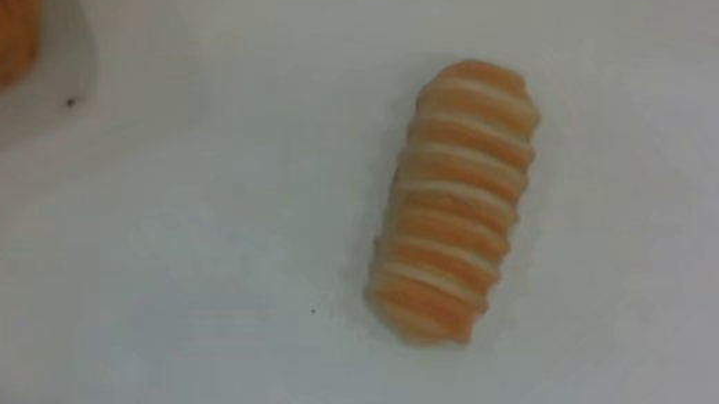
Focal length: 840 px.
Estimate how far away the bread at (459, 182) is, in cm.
42.0
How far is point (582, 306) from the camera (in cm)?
42.3
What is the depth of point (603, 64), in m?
0.456
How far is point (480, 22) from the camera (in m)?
0.465
